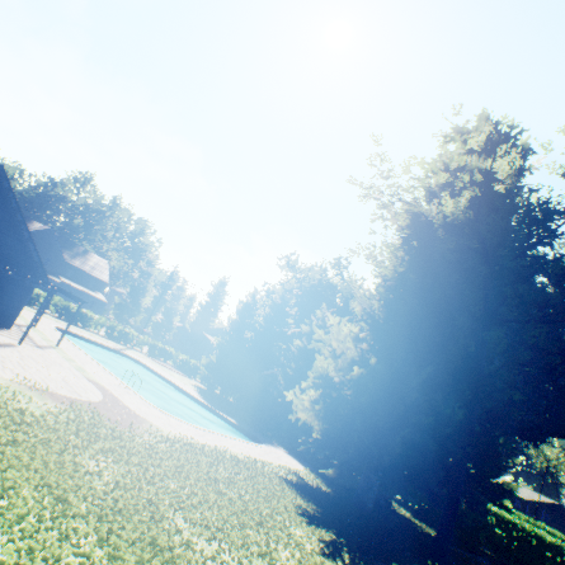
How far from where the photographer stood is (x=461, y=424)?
77.6ft

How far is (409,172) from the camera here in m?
24.1

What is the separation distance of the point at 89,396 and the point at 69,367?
14.9 ft

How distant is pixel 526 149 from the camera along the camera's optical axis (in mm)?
24607

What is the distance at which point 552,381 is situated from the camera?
39.5m

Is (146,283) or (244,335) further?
(146,283)

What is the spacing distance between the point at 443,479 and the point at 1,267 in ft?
79.6

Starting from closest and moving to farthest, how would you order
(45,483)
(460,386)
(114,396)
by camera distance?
(45,483)
(114,396)
(460,386)

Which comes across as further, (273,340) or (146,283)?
(146,283)

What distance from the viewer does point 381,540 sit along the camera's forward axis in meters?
18.4

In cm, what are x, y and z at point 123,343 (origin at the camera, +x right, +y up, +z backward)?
(-1944, -733, -4856)

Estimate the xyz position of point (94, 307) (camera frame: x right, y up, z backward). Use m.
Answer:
(-36.51, -4.85, -75.91)

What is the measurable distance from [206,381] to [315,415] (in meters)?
21.9

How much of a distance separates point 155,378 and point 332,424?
70.3ft

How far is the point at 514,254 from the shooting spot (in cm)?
1786

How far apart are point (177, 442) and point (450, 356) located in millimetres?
13585

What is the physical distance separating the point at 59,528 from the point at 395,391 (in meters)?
18.5

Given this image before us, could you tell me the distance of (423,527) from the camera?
87.8 feet

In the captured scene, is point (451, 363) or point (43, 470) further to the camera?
point (451, 363)

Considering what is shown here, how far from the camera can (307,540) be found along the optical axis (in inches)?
536

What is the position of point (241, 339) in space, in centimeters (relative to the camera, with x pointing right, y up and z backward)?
(-470, -615, -4552)

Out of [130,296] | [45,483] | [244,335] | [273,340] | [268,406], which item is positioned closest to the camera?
[45,483]

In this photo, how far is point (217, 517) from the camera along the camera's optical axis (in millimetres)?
11506
